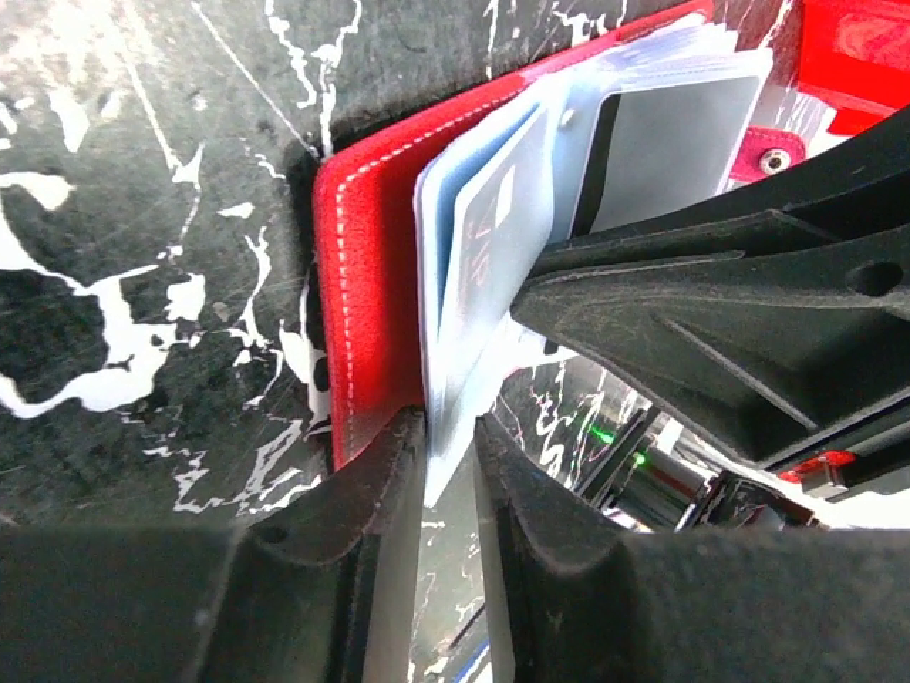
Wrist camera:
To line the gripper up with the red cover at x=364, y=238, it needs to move 0.014 meters left.
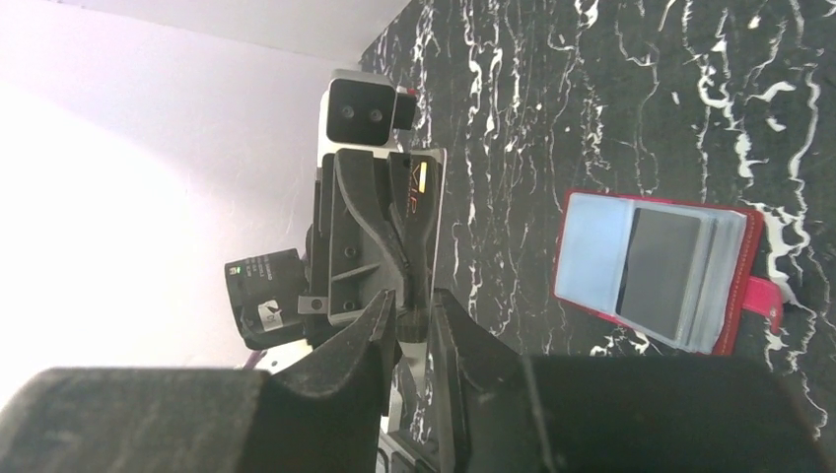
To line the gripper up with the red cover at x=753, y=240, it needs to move 0.219 meters right.
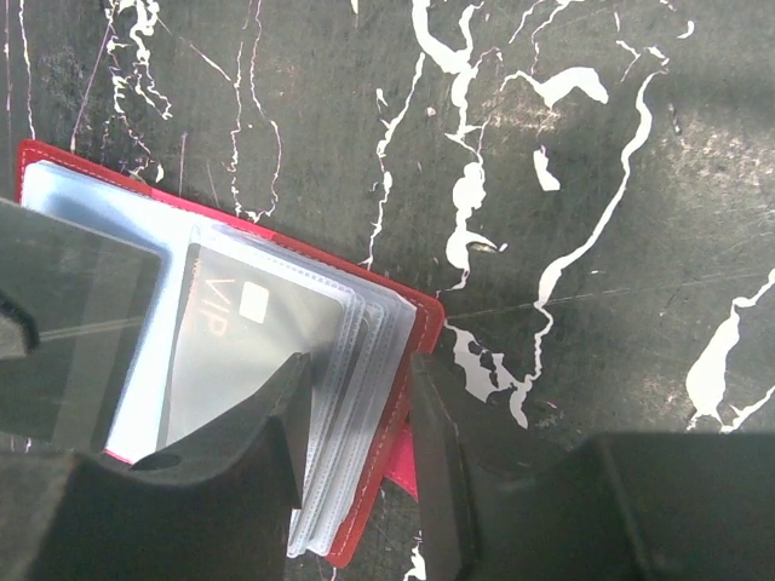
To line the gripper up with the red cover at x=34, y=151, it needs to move 0.115 meters left.
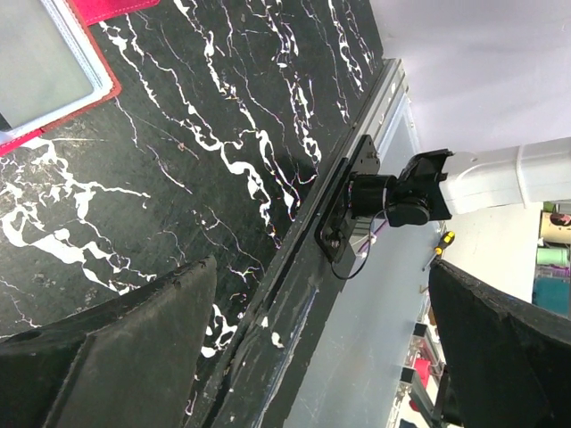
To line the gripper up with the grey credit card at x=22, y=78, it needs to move 0.155 meters left.
